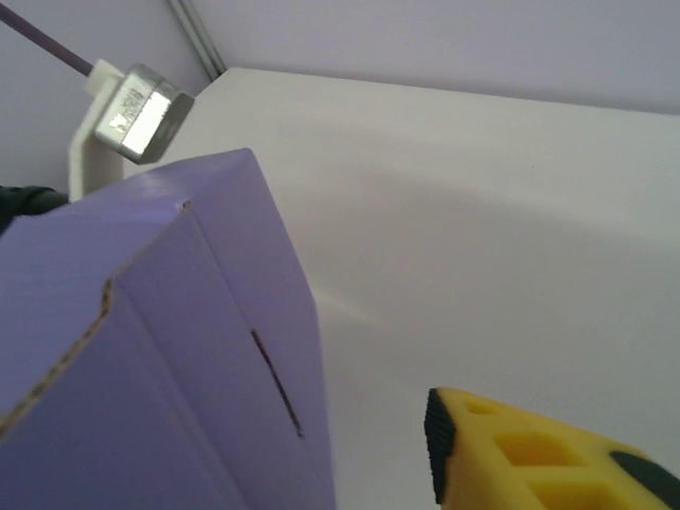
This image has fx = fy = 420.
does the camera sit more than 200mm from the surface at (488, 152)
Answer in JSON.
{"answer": true}

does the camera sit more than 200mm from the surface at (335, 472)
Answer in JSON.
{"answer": true}

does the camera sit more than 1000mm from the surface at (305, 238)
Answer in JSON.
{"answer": false}

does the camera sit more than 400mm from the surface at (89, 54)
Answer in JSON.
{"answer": true}

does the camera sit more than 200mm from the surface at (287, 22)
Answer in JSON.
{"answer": true}

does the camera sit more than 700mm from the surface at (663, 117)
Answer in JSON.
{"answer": false}

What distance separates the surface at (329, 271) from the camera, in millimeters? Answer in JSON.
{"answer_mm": 407}

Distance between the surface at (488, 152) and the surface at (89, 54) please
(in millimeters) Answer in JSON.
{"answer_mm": 601}

